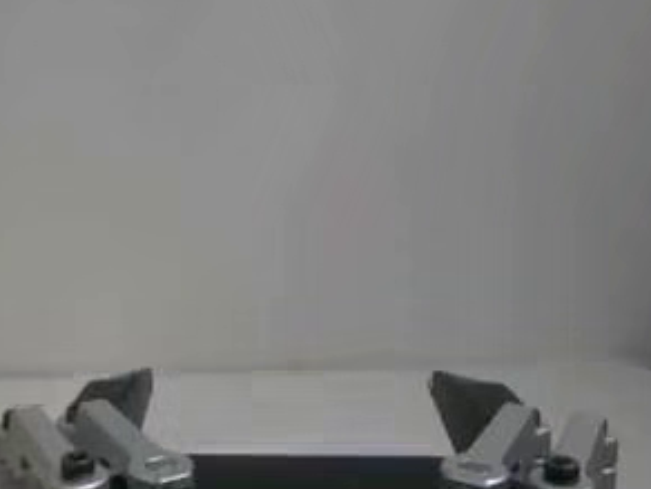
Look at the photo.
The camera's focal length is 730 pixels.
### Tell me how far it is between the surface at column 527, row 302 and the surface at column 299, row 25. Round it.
11 inches

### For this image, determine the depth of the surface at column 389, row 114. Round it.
23 inches

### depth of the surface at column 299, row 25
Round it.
22 inches

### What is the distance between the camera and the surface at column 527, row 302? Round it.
24 inches

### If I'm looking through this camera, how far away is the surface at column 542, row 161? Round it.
23 inches

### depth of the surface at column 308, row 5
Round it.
22 inches

